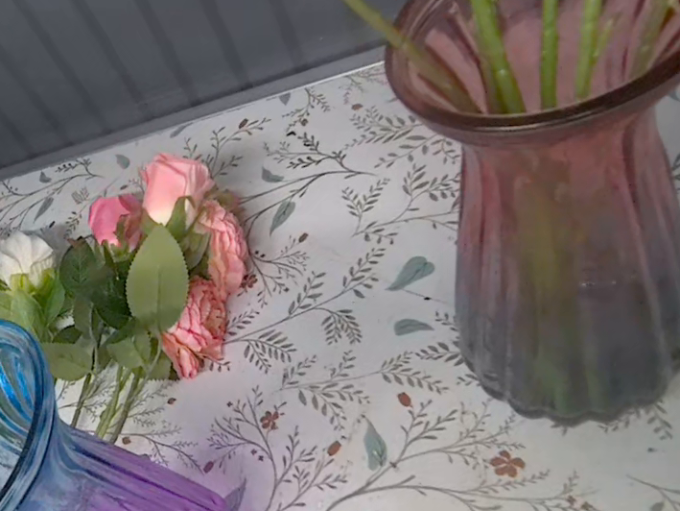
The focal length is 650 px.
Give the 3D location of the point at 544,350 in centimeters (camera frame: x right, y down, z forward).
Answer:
(8.5, 4.2, 33.8)

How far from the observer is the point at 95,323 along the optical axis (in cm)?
45.9

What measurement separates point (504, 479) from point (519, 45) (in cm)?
20.9

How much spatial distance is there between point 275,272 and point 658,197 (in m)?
0.263

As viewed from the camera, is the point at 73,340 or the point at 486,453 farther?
the point at 73,340

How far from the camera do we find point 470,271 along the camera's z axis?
341 millimetres

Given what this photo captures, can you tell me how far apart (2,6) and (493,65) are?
0.516 meters

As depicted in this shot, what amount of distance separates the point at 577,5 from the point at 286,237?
278mm

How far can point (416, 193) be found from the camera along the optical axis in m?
0.513

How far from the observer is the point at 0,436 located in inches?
9.81

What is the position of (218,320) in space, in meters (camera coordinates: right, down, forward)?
(-0.091, 0.045, 0.479)

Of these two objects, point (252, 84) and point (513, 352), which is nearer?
point (513, 352)

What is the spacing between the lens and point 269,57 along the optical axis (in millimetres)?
652

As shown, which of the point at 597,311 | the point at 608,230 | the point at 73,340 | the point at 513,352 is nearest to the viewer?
the point at 608,230

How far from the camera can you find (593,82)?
0.296m

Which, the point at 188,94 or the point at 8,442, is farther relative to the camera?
the point at 188,94

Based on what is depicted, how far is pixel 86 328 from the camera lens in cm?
46.0

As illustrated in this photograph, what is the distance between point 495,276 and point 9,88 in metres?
0.577

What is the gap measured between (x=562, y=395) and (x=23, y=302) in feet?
1.296

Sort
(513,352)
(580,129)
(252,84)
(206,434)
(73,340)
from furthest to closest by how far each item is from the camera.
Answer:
(252,84), (73,340), (206,434), (513,352), (580,129)

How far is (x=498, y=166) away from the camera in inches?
10.44

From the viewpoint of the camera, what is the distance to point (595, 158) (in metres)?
0.264

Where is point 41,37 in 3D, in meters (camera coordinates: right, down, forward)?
(-0.298, -0.210, 0.618)
